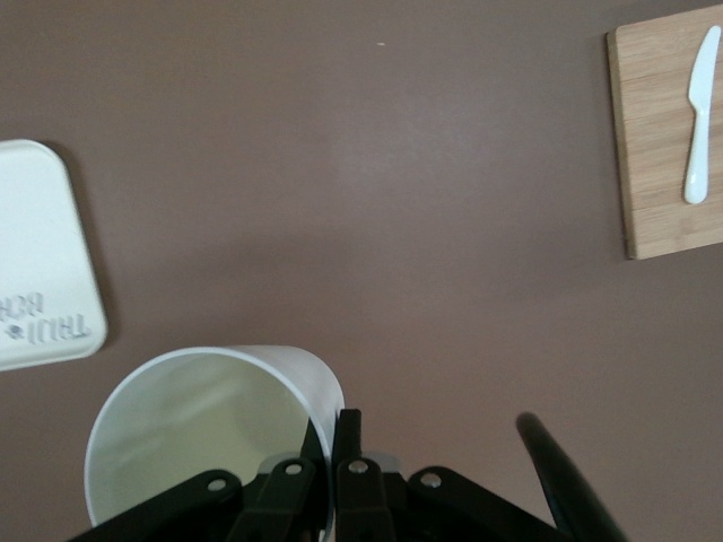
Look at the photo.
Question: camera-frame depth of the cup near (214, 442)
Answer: 0.197 metres

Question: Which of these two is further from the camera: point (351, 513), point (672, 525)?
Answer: Point (672, 525)

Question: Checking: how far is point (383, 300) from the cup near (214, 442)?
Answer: 0.294 metres

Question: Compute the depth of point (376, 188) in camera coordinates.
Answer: 0.452 metres

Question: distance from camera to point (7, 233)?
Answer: 0.431 metres

